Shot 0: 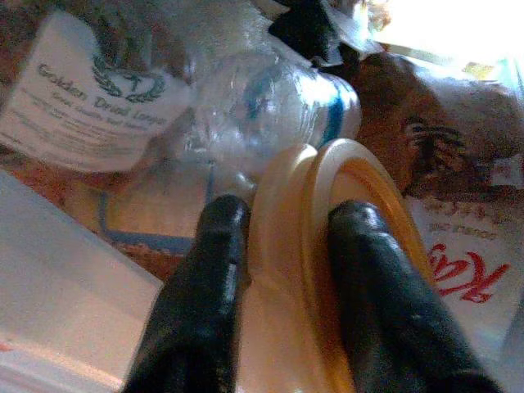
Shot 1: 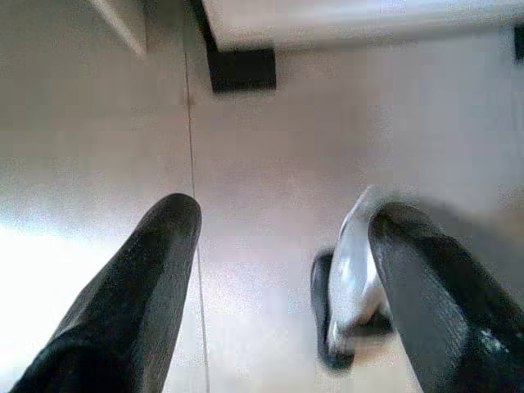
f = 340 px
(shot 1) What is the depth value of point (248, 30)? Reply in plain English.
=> That's 52.1 cm.
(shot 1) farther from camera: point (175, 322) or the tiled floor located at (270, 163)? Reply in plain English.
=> The tiled floor located at (270, 163), by depth.
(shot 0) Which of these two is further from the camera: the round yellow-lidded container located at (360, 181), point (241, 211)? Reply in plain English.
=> The round yellow-lidded container located at (360, 181), I'd say.
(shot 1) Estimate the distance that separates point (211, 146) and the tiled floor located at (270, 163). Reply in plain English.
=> That's roughly 11.2 cm.
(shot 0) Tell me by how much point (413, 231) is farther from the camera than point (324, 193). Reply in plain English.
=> 7.4 cm farther.
